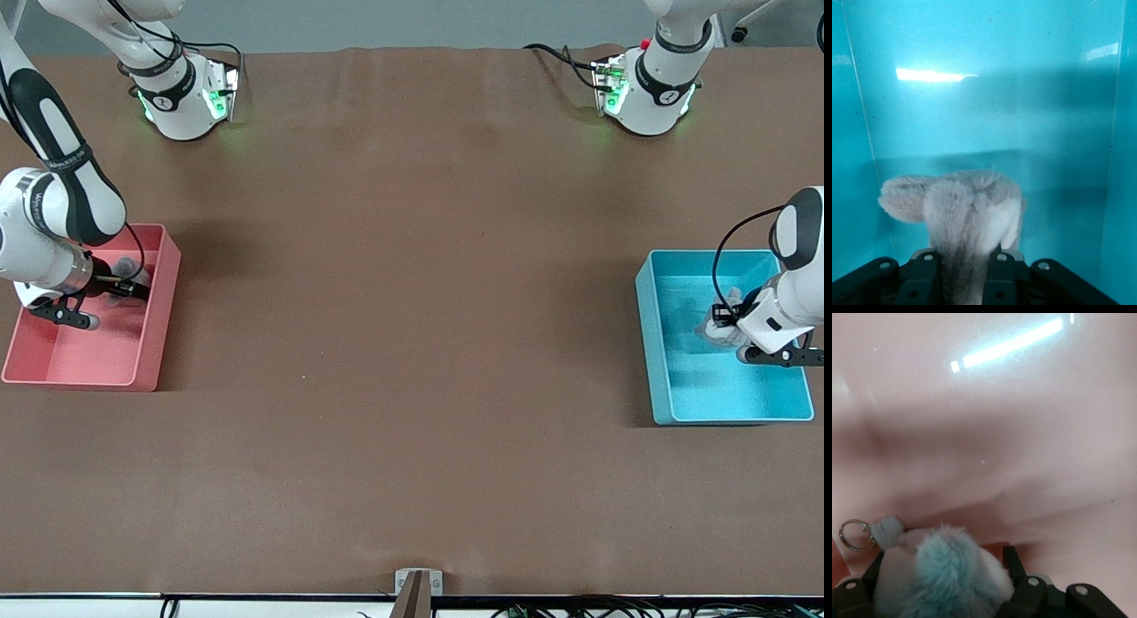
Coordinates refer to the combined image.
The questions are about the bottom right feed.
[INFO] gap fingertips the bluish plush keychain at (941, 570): 0.047 m.
